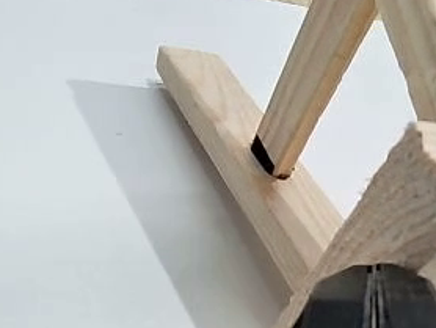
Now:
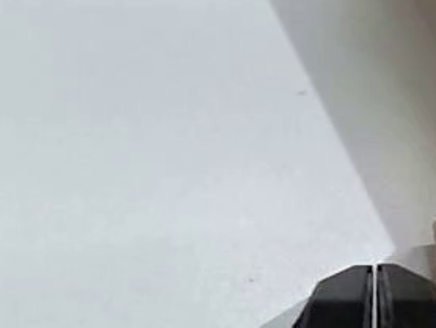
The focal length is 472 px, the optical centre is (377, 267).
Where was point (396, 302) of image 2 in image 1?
on the gripper
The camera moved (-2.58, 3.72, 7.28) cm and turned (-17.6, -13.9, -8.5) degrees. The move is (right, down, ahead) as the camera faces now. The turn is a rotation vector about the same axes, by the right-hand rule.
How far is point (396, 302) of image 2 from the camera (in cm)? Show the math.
Match in image 1: it moves with the camera, so can't triangulate
Estimated depth ≈ 8.0 cm
